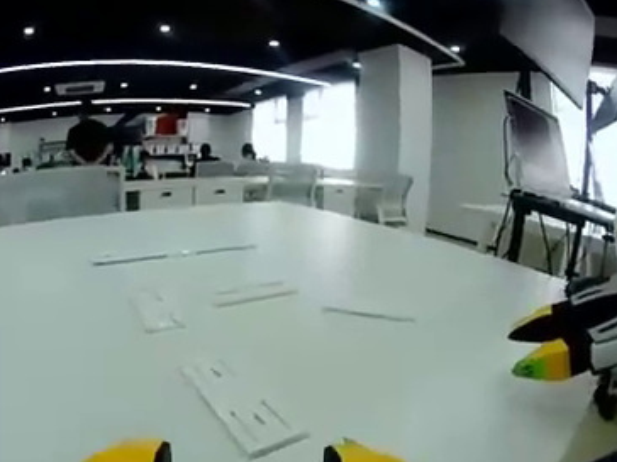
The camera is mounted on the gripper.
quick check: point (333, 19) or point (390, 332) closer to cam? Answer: Point (390, 332) is nearer the lens.
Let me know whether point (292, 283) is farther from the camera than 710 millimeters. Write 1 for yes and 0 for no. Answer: 0
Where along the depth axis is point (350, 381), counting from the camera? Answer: Somewhere near 249 millimeters.
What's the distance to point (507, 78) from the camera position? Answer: I'd say 4250 millimeters.
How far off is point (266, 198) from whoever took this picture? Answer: About 2822 millimeters.
